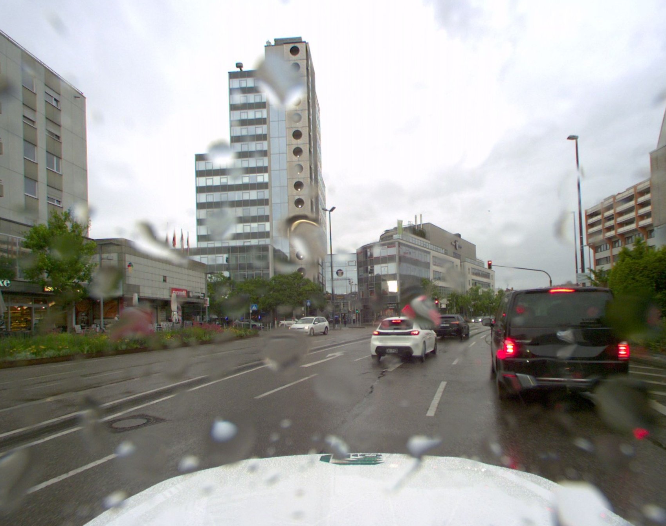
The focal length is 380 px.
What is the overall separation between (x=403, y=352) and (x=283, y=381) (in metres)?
4.33

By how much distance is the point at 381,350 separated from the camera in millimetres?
11054

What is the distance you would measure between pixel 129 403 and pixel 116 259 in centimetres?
2785

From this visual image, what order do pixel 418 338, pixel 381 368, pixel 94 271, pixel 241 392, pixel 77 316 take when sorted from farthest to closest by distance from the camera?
pixel 77 316 → pixel 94 271 → pixel 418 338 → pixel 381 368 → pixel 241 392

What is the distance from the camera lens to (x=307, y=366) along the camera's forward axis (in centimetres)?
1102

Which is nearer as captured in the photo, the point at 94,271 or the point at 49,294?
the point at 49,294

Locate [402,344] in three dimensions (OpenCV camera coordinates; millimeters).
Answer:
(2123, 2456, 11269)

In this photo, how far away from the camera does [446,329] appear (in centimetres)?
2087

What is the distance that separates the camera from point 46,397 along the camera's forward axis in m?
7.61

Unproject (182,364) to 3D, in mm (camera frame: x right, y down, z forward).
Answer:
(-4854, 3273, 12218)

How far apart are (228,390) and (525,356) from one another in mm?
5672

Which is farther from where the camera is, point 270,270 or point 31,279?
point 270,270

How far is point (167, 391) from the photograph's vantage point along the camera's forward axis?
306 inches

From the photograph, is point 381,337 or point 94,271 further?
point 94,271

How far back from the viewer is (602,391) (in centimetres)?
544

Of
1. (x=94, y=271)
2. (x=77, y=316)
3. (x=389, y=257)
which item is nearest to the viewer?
(x=94, y=271)

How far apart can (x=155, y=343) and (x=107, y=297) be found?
15.7 metres

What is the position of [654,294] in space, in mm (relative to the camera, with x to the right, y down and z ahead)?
(10116, 995, 11596)

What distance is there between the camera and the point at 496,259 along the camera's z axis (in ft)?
134

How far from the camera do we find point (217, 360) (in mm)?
13171

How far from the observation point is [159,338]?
19272 mm

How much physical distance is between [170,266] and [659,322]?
37602 mm

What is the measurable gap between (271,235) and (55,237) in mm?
56544
